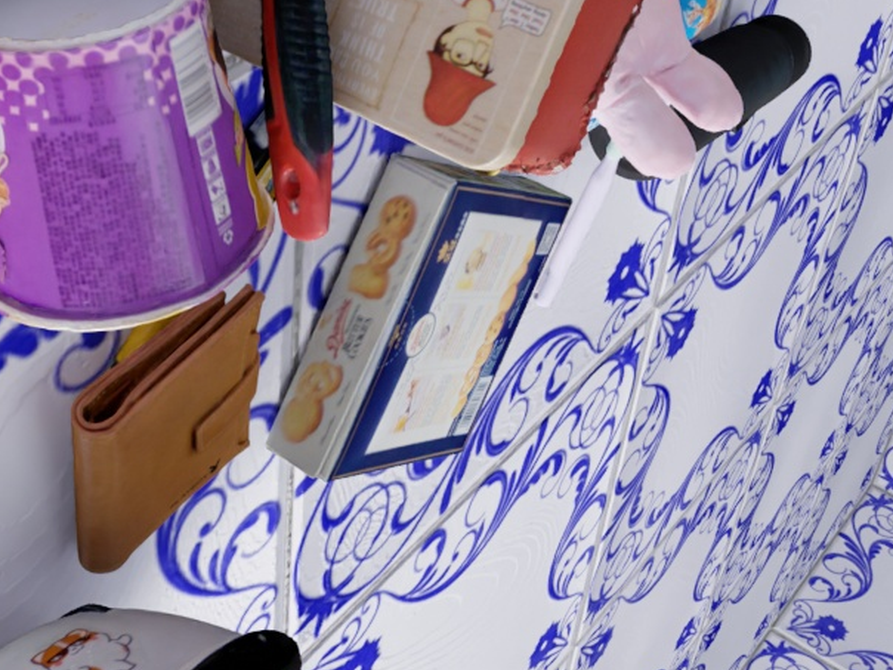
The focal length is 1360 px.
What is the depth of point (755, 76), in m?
0.942
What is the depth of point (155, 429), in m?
0.604
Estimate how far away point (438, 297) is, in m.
0.767
